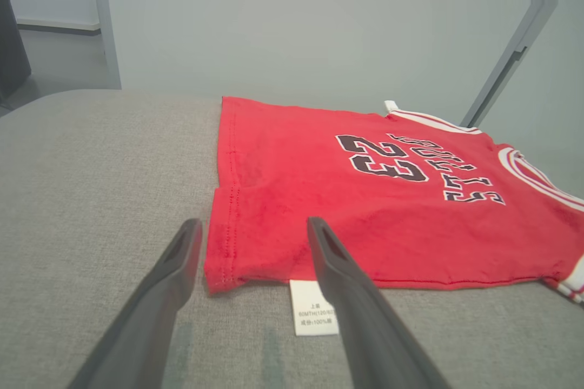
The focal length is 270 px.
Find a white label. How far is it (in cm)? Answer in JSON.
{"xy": [311, 308], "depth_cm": 15.4}
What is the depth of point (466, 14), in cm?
57.9
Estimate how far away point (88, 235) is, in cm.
17.6
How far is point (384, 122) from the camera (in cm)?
39.8
